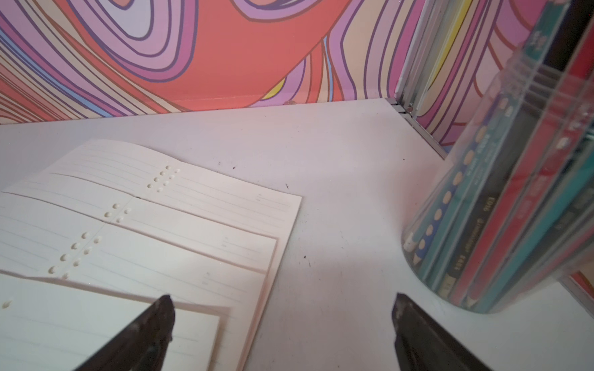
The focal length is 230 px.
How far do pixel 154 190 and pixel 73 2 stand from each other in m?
0.29

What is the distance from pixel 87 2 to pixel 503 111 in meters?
0.47

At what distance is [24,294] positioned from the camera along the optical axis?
0.508 feet

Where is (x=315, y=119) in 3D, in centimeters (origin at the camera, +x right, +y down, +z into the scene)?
(2.8, -9.8, 35.8)

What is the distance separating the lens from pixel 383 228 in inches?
8.76

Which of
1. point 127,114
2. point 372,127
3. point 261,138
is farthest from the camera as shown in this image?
point 127,114

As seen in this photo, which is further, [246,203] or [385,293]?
[246,203]

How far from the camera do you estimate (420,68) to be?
0.39 m

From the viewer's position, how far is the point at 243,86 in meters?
0.39

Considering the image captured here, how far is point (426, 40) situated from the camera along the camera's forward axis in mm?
369

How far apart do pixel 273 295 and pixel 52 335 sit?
147 millimetres

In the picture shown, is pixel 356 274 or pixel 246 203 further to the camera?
pixel 246 203

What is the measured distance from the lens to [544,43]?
0.300ft

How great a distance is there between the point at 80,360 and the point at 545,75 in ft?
0.90

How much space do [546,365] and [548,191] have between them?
130mm

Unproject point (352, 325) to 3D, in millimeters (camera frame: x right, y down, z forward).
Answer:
(39, 93, 166)

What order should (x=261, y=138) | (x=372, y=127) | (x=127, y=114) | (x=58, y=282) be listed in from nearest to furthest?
1. (x=58, y=282)
2. (x=261, y=138)
3. (x=372, y=127)
4. (x=127, y=114)

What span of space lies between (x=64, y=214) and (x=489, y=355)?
356mm

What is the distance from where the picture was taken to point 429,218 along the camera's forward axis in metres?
0.17

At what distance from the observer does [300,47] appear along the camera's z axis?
371mm

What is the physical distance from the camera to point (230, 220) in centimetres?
21.5

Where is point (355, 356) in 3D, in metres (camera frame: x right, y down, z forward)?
(0.038, 0.106, 0.153)
